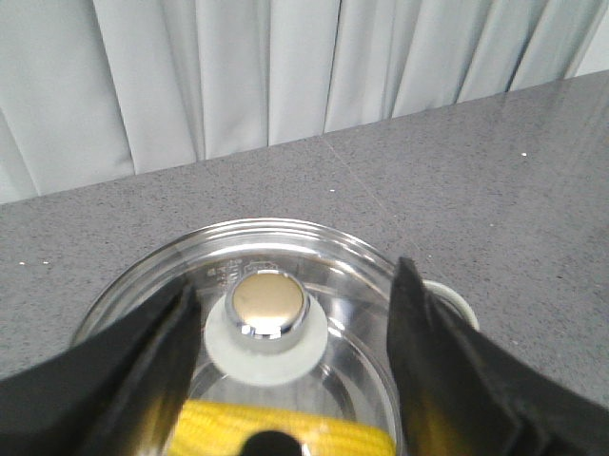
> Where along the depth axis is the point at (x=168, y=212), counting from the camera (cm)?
56.9 cm.
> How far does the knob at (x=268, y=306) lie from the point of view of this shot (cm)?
24.1 cm.
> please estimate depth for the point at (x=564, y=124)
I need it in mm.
785 mm.
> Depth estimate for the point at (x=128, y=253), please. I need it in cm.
51.7 cm.
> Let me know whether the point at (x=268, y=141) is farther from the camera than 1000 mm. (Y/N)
N.
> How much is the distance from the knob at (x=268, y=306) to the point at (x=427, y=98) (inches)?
24.6 in.
